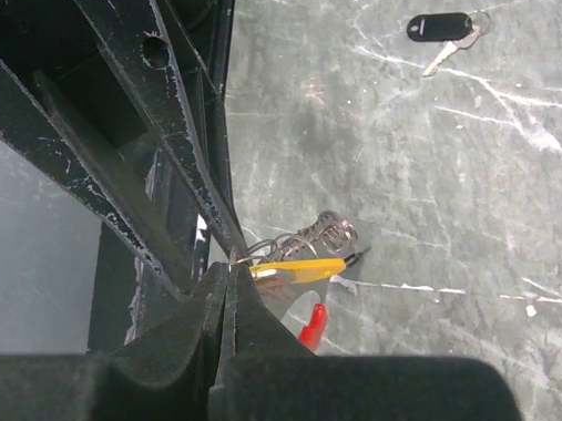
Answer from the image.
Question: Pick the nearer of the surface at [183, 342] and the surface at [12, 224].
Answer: the surface at [183, 342]

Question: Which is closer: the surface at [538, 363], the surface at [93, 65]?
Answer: the surface at [93, 65]

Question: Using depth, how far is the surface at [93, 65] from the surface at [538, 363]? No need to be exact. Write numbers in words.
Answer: three hundred thirty-five millimetres

